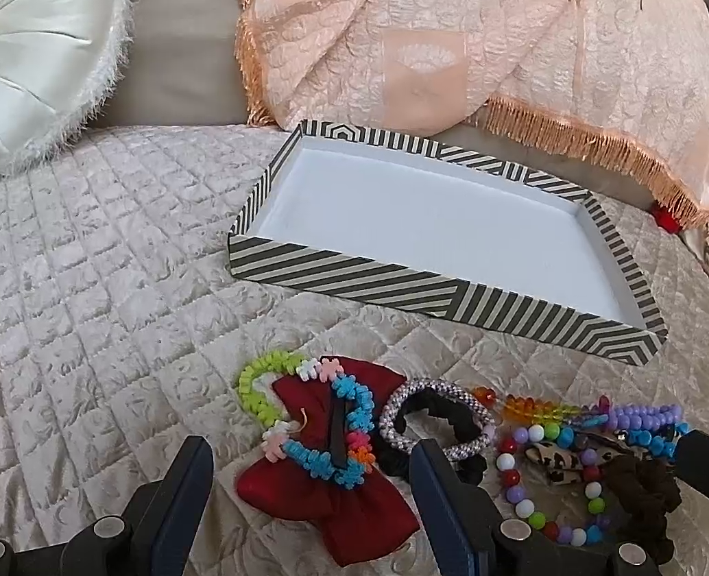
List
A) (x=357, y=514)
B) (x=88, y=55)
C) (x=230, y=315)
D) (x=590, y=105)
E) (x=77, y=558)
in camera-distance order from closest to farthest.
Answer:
(x=77, y=558) < (x=357, y=514) < (x=230, y=315) < (x=88, y=55) < (x=590, y=105)

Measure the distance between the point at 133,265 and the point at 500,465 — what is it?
0.273 meters

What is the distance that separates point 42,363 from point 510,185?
0.454m

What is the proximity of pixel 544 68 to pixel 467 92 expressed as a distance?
114 millimetres

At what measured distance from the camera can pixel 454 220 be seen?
37.5 centimetres

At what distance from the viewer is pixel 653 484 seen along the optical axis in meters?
0.172

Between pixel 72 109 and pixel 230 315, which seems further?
pixel 72 109

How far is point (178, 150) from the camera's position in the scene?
0.429m

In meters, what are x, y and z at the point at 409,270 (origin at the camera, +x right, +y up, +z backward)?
(0.033, 0.011, -0.254)

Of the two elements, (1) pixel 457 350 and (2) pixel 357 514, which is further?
(1) pixel 457 350

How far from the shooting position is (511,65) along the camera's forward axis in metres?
0.439

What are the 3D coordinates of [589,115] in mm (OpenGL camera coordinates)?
(315, 238, -469)

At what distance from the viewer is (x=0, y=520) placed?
0.413 feet

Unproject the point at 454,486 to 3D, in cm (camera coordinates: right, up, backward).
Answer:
(2.4, -4.5, -8.9)

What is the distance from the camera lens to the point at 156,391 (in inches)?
7.92

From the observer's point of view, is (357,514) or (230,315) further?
(230,315)

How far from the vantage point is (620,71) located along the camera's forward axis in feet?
1.428

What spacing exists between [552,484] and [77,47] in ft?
1.907

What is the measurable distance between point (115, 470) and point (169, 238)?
19.3 centimetres

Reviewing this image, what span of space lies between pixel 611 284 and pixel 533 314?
0.154 meters

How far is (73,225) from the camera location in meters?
0.311

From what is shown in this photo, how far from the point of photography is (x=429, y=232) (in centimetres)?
35.2

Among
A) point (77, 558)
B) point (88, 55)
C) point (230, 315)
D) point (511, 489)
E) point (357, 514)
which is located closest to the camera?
point (77, 558)
